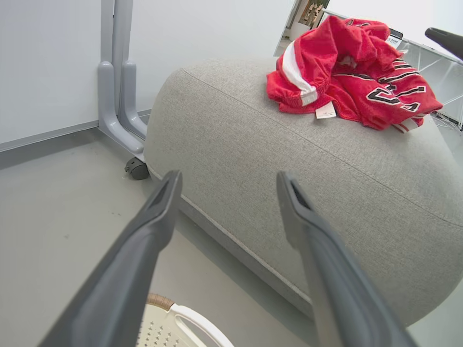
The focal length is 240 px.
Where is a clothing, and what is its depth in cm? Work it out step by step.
Pixel: (381, 83)
Edges: (279, 57), (428, 85)
Apparent size = √((428 - 279)² + (85 - 57)²) = 152 px
Real size ≈ 21.1 cm
Distance from the camera = focal length · real size / apparent size = 240 · 21.1 / 152 = 33.3 cm
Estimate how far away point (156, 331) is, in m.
0.272
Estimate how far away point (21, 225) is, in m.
0.417
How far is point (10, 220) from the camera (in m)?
0.417
